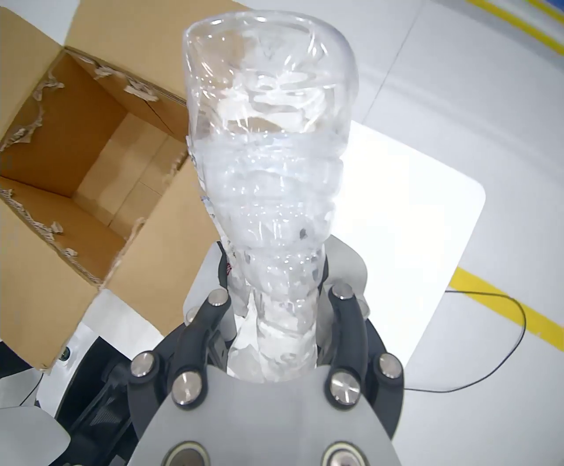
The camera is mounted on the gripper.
Question: Quick one: depth of the surface at (373, 351) (mm)?
Answer: 72 millimetres

Question: Which lies at a shorter distance from the camera: the surface at (140, 154) or the surface at (405, 261)?
Answer: the surface at (405, 261)

Question: Looking at this photo, is the surface at (108, 338) farther from the camera than the surface at (57, 377)?
Answer: no

